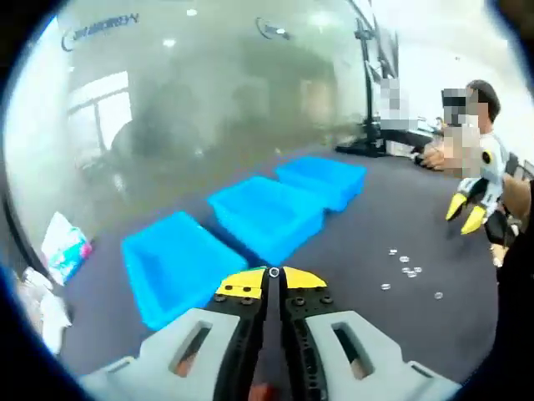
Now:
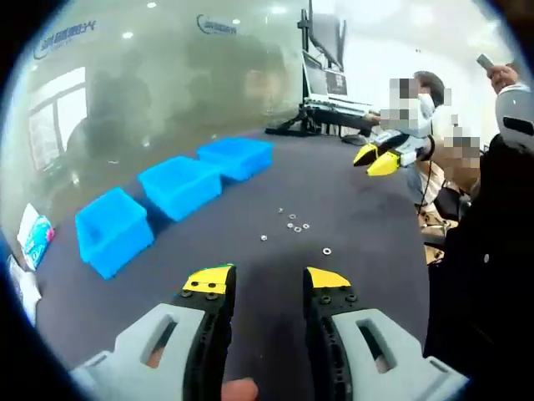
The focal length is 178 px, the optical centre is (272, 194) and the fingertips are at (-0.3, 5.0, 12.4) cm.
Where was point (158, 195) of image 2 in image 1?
[241, 228]
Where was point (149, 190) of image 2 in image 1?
[226, 219]
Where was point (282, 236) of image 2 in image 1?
[399, 282]
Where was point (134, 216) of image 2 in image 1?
[214, 254]
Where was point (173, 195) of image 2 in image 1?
[273, 235]
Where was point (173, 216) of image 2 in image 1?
[268, 258]
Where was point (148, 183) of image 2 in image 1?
[223, 209]
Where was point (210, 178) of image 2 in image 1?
[317, 214]
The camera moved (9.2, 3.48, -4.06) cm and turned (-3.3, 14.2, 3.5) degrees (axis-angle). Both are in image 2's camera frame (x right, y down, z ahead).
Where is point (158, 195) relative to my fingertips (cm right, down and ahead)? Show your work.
Same point in image 1: (241, 228)
Lens distortion: too large to triangulate
Depth by eye ≈ 23.6 cm
Right of the camera ≈ -17.9 cm
Down from the camera ≈ 0.3 cm
From the fingertips = (right, down, depth) - fingertips = (-17.9, 0.3, 23.6) - (-0.3, 5.0, 12.4) = (-17.6, -4.7, 11.2) cm
Would the fingertips close on that exact spot? no
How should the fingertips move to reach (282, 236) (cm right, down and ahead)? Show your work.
Same point in image 1: (399, 282)
Lens distortion: too large to triangulate
Depth by eye ≈ 22.7 cm
Right of the camera = (x - centre x) × depth / focal length = (282 - 272) × 22.7 / 178 = 1.3 cm
Down from the camera = (y - centre y) × depth / focal length = (236 - 194) × 22.7 / 178 = 5.4 cm
From the fingertips = (right, down, depth) - fingertips = (1.3, 5.4, 22.7) - (-0.3, 5.0, 12.4) = (1.6, 0.4, 10.3) cm
Would the fingertips close on that exact spot? no
